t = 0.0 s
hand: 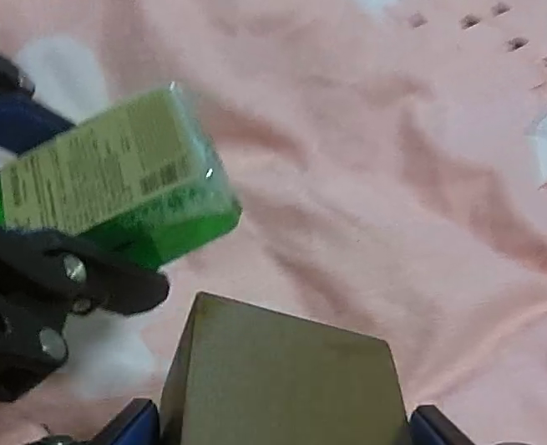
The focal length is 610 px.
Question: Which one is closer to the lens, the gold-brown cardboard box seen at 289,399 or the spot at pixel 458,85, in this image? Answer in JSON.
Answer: {"estimate": "gold-brown cardboard box seen at 289,399"}

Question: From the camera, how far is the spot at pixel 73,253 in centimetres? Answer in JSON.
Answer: {"estimate_cm": 13.8}

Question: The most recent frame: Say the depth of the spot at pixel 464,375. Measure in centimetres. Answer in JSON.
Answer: {"estimate_cm": 30.5}

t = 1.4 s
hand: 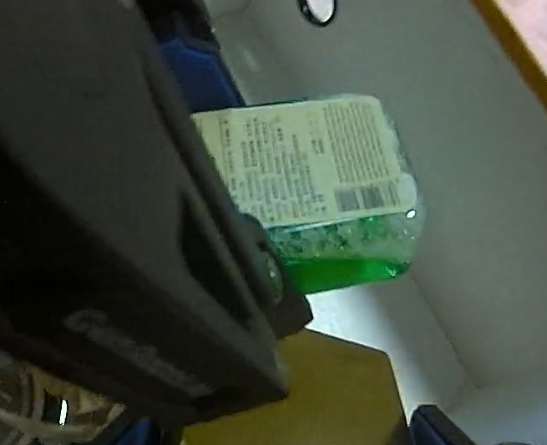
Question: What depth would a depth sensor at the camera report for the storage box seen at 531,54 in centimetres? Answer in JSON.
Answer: {"estimate_cm": 18.7}

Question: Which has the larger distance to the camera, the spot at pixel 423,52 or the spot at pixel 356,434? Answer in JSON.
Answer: {"estimate": "spot at pixel 423,52"}

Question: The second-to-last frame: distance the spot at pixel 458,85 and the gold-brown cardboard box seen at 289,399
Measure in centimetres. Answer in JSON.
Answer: {"estimate_cm": 37.1}

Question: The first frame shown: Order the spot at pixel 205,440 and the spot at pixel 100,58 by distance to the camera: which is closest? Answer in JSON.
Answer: {"estimate": "spot at pixel 205,440"}

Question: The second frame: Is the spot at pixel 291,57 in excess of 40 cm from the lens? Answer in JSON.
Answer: {"estimate": false}

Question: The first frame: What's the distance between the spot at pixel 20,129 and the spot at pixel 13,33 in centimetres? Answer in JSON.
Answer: {"estimate_cm": 10.3}

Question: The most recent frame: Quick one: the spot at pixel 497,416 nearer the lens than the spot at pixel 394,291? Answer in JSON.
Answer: {"estimate": true}

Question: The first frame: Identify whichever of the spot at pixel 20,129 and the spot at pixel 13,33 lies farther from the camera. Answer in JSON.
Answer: {"estimate": "spot at pixel 13,33"}

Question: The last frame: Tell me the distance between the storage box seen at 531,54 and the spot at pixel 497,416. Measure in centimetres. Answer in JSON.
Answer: {"estimate_cm": 12.9}

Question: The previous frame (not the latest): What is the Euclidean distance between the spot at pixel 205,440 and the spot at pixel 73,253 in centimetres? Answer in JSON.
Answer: {"estimate_cm": 5.5}

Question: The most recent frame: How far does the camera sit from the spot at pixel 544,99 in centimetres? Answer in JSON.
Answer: {"estimate_cm": 18.9}

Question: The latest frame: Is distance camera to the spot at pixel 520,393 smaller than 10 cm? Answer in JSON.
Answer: {"estimate": false}

